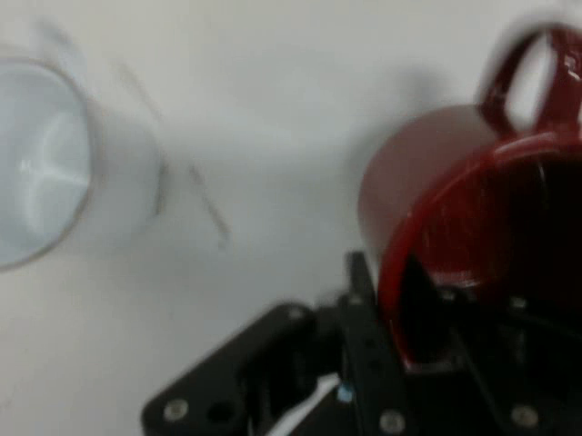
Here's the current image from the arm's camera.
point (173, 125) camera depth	10.7 inches.
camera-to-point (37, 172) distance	10.9 inches.
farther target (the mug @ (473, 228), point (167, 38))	Point (167, 38).
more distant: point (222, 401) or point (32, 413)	Point (32, 413).
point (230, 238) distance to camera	10.5 inches.
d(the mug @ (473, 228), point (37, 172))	8.2 inches.
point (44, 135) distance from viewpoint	10.9 inches.
